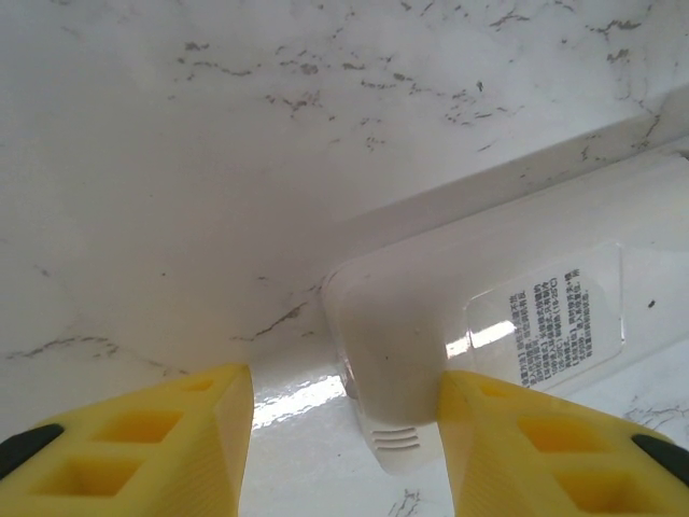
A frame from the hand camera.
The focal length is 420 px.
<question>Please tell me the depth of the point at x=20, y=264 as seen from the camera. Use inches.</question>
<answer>3.0 in</answer>
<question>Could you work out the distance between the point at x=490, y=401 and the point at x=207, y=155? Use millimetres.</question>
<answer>69 mm</answer>
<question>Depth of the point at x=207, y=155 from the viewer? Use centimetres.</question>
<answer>8.0 cm</answer>
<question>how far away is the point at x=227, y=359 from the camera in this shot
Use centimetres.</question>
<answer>9.2 cm</answer>
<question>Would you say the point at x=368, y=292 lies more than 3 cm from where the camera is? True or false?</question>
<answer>True</answer>
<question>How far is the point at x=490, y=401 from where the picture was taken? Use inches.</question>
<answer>2.9 in</answer>
